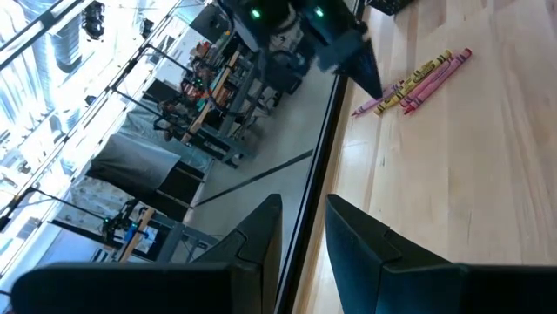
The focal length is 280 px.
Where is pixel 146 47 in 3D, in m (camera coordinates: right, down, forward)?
(-1.699, -1.417, 3.554)

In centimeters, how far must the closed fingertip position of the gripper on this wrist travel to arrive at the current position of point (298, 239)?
28.9

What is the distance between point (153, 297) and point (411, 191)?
11.32 inches

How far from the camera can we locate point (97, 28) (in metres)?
3.418

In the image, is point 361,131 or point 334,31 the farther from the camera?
point 361,131

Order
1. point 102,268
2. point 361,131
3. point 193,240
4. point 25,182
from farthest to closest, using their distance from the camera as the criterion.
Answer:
1. point 25,182
2. point 193,240
3. point 361,131
4. point 102,268

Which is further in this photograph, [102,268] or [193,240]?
[193,240]

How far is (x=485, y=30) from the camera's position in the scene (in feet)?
0.999

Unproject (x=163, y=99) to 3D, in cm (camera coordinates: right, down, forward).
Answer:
(-137.4, -69.6, 329.4)

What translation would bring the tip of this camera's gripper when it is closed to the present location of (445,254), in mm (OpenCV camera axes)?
(121, 56, 113)

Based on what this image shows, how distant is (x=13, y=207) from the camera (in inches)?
123.93

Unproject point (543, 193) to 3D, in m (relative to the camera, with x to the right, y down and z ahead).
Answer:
(0.179, 0.023, 0.189)

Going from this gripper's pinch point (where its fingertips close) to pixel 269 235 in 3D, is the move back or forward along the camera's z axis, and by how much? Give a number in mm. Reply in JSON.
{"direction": "back", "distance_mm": 39}

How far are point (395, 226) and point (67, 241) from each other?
307.8 cm

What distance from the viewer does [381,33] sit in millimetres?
505

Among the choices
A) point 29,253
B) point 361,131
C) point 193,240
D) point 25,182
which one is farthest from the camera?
point 25,182

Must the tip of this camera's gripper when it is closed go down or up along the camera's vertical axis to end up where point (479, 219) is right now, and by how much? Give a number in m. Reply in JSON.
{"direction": "down", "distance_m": 0.027}

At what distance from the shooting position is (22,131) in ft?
11.071

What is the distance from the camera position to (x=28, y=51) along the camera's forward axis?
3.053 meters

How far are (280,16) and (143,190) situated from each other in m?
2.720

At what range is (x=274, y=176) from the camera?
289.1 cm

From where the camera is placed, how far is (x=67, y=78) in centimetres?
343.4

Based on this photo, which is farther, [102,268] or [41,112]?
[41,112]

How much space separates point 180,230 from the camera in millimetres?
2160

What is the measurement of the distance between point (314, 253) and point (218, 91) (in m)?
3.143

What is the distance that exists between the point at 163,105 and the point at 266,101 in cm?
133.2

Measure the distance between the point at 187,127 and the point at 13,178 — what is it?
88.42 inches
